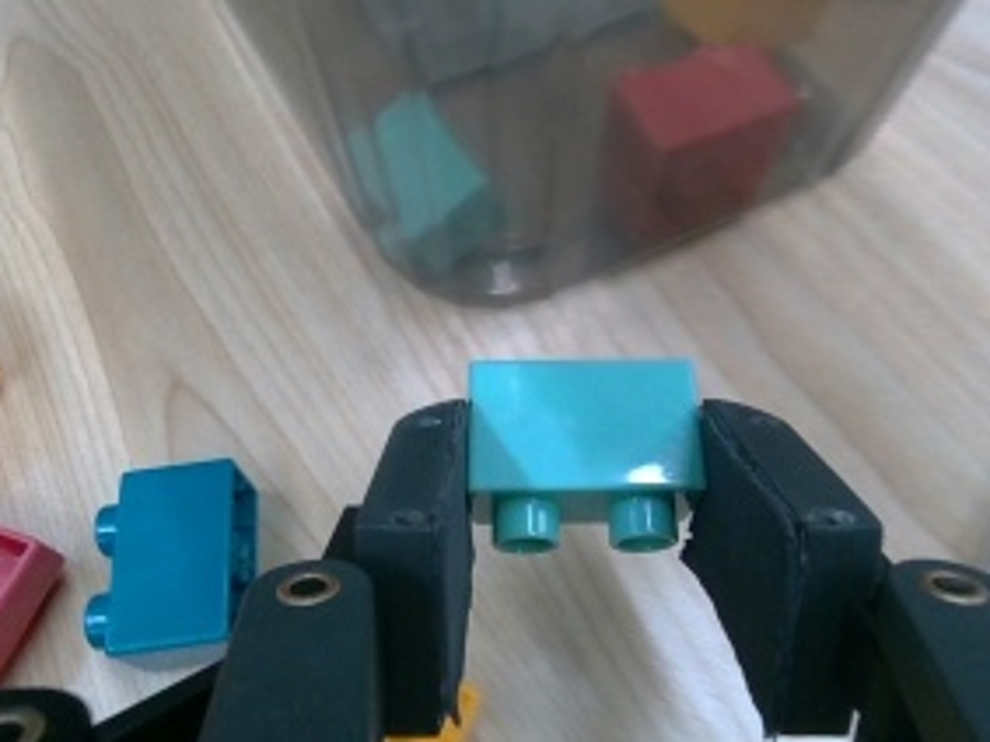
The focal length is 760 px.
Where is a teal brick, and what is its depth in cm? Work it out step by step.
Location: (585, 453)
Edges: (585, 362), (585, 519)
Size in the image = 519 - 362 = 157 px
True size ~ 2.1 cm
Distance from the camera = focal length * true size / size in the image = 760 * 2.1 / 157 = 10.2 cm
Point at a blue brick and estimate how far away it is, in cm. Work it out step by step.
Location: (173, 558)
Edges: (171, 467), (171, 652)
Size in the image = 652 - 467 = 185 px
True size ~ 3.1 cm
Distance from the camera = focal length * true size / size in the image = 760 * 3.1 / 185 = 12.7 cm
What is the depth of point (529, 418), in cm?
9.7
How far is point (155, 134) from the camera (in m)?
0.189
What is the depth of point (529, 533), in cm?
9.2
